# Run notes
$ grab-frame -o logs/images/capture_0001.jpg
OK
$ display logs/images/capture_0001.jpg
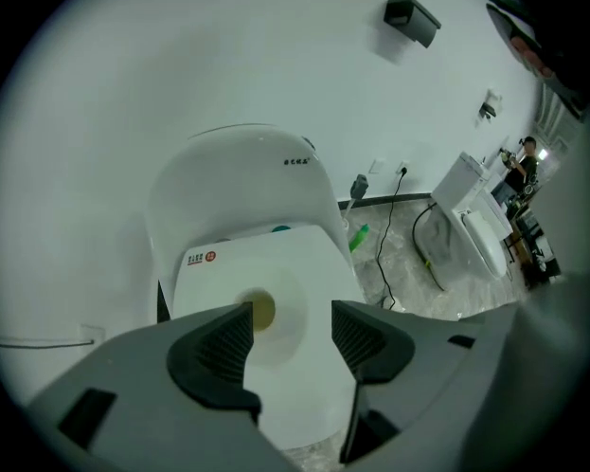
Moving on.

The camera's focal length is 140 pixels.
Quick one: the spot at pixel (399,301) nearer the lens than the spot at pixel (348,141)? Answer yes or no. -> No
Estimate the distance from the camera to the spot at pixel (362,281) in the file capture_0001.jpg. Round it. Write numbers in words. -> Sixty-seven centimetres
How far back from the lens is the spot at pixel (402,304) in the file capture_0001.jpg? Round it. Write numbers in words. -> Sixty-two centimetres
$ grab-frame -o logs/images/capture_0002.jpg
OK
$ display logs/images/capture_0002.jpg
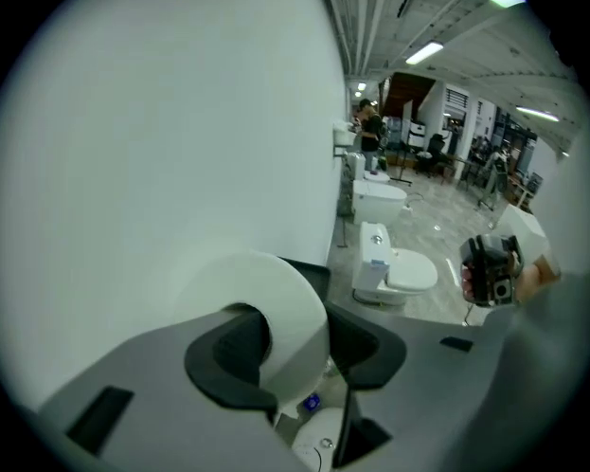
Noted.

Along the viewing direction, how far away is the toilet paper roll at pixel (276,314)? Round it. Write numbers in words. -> Eight centimetres
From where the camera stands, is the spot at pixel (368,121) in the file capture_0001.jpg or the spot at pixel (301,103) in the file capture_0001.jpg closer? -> The spot at pixel (301,103) in the file capture_0001.jpg
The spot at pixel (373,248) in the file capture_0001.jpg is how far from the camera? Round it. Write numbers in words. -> Seventy-six centimetres
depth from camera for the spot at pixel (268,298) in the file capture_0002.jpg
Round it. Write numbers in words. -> Eight centimetres
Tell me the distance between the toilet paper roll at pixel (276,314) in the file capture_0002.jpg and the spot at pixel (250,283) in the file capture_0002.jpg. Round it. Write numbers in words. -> Two centimetres
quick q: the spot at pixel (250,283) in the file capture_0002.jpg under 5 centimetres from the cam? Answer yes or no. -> No
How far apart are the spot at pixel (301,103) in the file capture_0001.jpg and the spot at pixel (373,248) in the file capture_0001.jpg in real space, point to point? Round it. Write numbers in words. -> Seventy-seven centimetres
